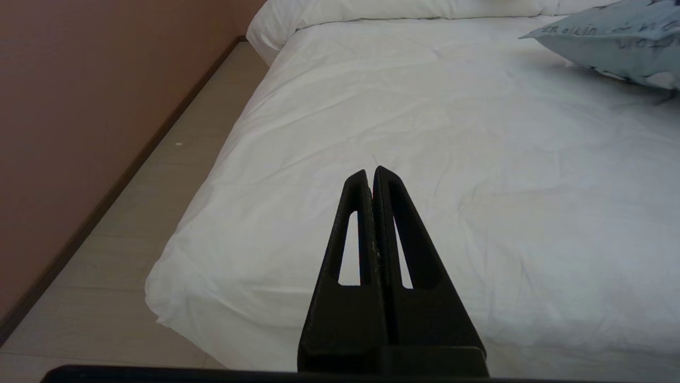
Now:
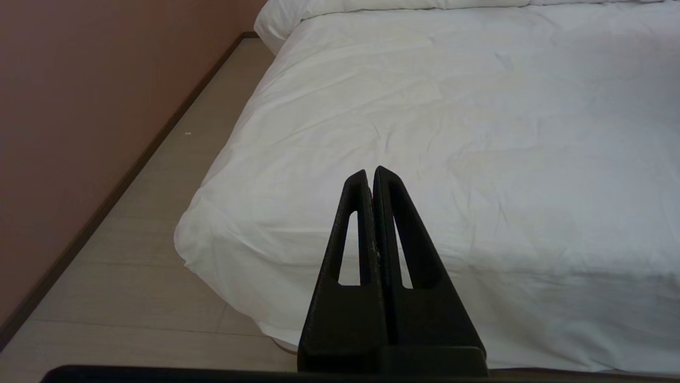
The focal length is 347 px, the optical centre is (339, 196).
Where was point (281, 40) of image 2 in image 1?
[275, 51]
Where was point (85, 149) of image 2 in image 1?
[65, 164]
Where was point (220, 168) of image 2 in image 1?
[198, 211]
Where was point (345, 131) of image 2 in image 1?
[341, 165]
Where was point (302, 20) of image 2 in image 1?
[297, 30]
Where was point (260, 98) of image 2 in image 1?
[248, 122]
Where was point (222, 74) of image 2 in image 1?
[216, 80]
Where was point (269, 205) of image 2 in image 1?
[252, 259]
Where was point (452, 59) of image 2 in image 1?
[460, 78]
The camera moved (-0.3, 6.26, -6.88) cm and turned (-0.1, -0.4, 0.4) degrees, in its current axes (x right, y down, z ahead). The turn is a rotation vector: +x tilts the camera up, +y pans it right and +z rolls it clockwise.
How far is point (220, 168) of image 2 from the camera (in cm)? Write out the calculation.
Match in image 1: (198, 211)
Lens distortion: small
Without the rotation = (198, 211) rotated by (0.1, 0.4, -0.4) degrees = (201, 211)
Disparity in y = 211 - 168 = 43 px
Pixels from centre = 211 - 196 = 15 px
Depth = (focal length * move down - pixels from centre * move ahead) / disparity = (347 * 6.26 - 15 * (-6.88)) / 43 = (2172.22 - (-103.2)) / 43 = 2275.42 / 43 = 52.9 cm
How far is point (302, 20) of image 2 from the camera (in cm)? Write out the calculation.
Match in image 1: (297, 30)
Lens distortion: small
Without the rotation = (297, 30) rotated by (0.1, 0.4, -0.4) degrees = (298, 30)
Disparity in y = 30 - 20 = 10 px
Pixels from centre = 30 - 196 = -166 px
Depth = (focal length * move down - pixels from centre * move ahead) / disparity = (347 * 6.26 - (-166) * (-6.88)) / 10 = (2172.22 - 1142.08) / 10 = 1030.14 / 10 = 103.0 cm
